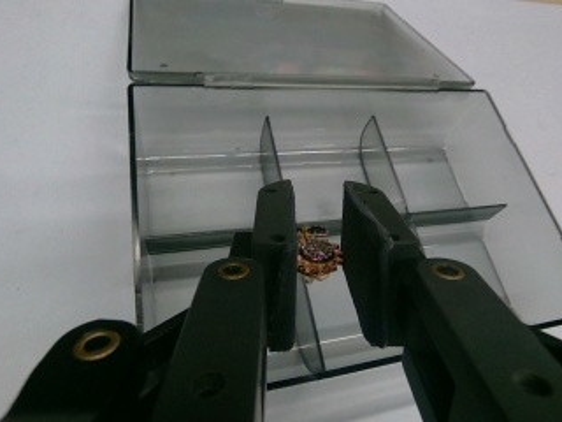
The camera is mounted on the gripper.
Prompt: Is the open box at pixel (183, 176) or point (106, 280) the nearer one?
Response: point (106, 280)

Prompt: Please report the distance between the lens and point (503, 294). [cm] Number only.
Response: 19.9

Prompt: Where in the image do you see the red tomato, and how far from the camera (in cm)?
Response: no red tomato visible

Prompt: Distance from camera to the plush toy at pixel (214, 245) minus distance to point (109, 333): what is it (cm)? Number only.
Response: not visible

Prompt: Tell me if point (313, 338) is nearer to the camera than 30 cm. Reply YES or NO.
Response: YES

